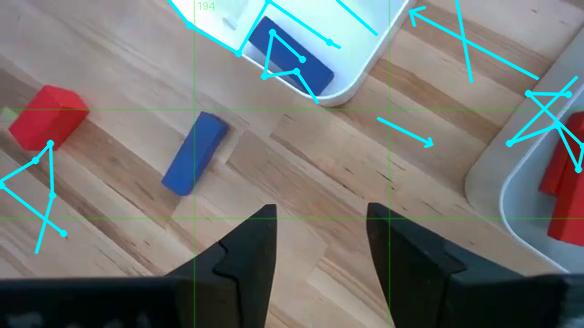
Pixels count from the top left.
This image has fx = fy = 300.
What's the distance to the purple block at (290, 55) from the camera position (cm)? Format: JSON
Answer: {"estimate_cm": 23.9}
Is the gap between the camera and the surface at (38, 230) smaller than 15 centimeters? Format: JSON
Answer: {"estimate": false}
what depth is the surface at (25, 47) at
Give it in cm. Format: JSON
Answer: {"estimate_cm": 31.0}
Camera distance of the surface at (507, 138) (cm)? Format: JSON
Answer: {"estimate_cm": 19.7}
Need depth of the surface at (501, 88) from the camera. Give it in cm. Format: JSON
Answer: {"estimate_cm": 22.7}
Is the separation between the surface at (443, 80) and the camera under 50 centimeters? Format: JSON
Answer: {"estimate": true}
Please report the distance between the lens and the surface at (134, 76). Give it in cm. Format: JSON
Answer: {"estimate_cm": 28.6}
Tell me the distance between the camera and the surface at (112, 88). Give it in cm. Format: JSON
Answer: {"estimate_cm": 29.1}
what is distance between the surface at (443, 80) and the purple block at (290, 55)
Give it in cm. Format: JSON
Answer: {"estimate_cm": 12.4}
